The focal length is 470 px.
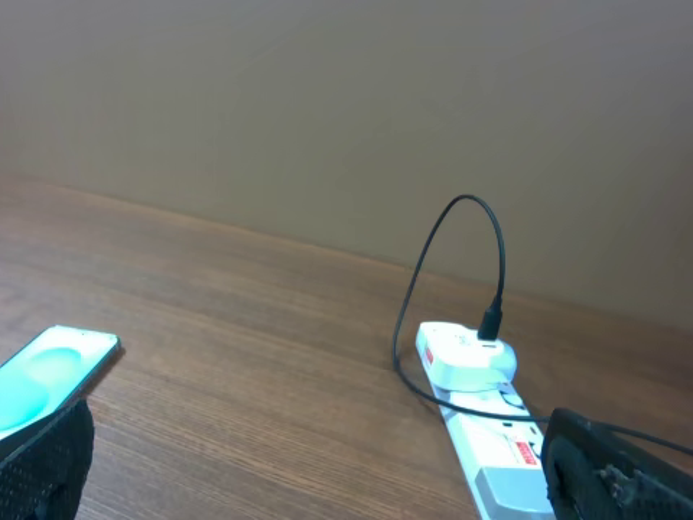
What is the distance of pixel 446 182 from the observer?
1.928 ft

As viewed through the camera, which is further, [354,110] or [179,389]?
[354,110]

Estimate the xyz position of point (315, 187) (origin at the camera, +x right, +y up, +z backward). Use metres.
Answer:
(-0.042, 0.098, -0.631)

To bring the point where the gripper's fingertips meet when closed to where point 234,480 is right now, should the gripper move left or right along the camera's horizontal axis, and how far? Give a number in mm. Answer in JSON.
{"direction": "left", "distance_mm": 66}

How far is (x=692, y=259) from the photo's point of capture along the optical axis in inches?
21.88

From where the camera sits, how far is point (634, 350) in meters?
0.522

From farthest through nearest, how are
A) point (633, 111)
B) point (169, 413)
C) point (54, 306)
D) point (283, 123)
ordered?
point (283, 123), point (633, 111), point (54, 306), point (169, 413)

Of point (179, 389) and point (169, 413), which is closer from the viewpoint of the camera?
point (169, 413)

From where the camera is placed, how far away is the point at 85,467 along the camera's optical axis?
0.296ft

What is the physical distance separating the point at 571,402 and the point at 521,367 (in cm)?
5.2

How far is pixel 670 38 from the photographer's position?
48.3 cm

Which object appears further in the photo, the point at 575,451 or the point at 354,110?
the point at 354,110

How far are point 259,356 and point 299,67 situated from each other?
14.30 inches

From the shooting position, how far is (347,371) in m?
0.415

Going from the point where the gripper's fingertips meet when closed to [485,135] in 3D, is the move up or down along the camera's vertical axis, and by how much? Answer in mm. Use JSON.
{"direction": "up", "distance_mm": 181}

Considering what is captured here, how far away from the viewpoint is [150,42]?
608 mm

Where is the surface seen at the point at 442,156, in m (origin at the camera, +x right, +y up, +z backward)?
(0.116, 0.126, -0.578)

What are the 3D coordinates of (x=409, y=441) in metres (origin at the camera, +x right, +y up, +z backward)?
(0.046, -0.135, -0.352)

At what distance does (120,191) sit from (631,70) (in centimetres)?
68.6

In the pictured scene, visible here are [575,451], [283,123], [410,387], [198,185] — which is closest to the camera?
[575,451]

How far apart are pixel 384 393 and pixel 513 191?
0.312 metres

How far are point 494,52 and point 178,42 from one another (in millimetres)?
396

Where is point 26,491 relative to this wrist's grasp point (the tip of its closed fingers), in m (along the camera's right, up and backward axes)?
(-0.045, -0.003, 0.023)

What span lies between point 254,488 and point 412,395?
15.9 centimetres

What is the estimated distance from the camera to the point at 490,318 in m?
0.389

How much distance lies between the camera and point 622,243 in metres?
0.567

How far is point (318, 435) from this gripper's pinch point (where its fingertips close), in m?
0.266
